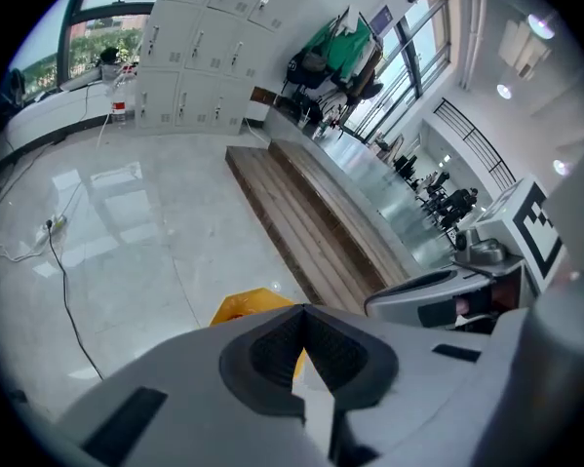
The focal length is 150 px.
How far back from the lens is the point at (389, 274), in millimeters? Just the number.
791
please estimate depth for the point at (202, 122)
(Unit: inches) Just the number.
39.9
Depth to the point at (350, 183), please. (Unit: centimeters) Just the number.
111.9
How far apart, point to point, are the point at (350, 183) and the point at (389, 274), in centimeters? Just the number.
75.7
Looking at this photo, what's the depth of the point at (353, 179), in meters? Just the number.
1.135
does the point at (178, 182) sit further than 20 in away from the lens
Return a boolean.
true
